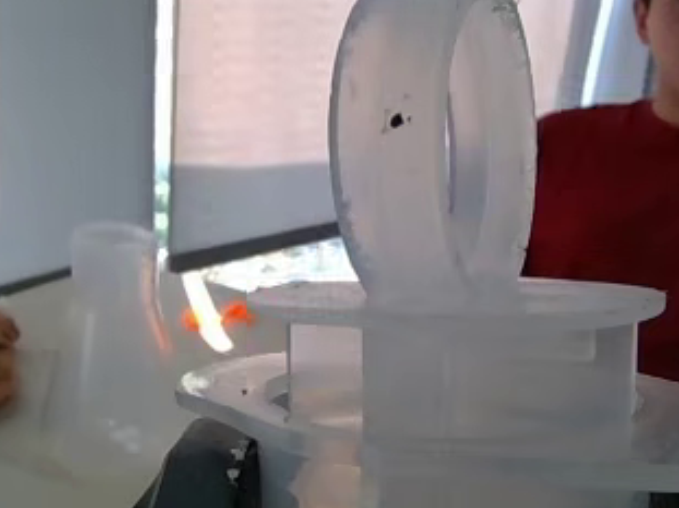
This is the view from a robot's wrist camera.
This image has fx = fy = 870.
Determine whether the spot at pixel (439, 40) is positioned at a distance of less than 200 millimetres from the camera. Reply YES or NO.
YES.
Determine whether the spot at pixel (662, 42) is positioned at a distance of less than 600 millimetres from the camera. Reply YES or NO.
NO.
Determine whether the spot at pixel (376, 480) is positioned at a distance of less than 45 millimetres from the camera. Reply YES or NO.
NO.
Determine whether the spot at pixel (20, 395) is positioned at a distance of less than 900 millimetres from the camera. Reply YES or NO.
YES.
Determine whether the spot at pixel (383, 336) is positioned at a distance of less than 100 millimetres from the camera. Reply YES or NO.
YES.
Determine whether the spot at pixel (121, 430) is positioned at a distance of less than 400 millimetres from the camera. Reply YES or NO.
NO.
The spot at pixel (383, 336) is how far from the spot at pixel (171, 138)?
1123 millimetres.
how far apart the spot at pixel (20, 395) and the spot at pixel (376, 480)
500 millimetres.
